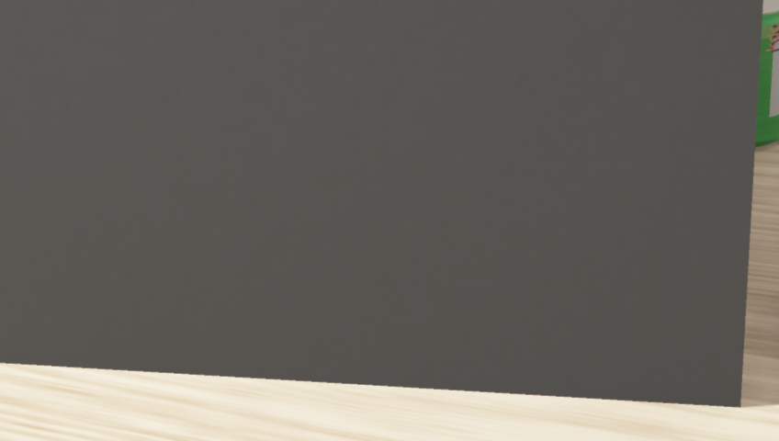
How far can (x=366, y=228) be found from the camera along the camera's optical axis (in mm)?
648

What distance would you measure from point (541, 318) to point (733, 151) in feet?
0.382

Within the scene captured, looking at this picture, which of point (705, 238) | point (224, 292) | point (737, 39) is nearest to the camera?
point (737, 39)

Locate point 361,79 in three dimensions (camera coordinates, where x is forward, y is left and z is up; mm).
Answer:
(619, 12, 61)

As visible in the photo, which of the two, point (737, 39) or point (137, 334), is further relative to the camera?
point (137, 334)

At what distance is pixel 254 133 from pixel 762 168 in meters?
0.393

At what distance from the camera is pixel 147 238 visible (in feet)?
2.211

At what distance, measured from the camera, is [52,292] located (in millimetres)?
697

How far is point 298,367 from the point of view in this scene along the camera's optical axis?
686 mm

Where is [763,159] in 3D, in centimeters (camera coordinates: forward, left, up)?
(91.4, -23.9, 3.9)

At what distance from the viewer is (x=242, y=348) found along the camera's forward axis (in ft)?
2.259

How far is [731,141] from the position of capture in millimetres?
597

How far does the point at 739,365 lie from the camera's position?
639mm

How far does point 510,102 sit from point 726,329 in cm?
14.0

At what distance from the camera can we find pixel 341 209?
64.7cm

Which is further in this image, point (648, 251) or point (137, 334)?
point (137, 334)

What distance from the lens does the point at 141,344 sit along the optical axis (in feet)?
2.294

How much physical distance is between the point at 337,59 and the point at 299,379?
164 millimetres

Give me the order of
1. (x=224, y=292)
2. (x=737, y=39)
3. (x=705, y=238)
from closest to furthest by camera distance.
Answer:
(x=737, y=39) < (x=705, y=238) < (x=224, y=292)

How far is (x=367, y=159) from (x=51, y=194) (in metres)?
0.155

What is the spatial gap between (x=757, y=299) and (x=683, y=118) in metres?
0.180

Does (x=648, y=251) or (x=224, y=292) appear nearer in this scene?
(x=648, y=251)

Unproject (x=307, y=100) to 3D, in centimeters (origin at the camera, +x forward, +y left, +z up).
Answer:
(62.8, 3.6, 5.3)
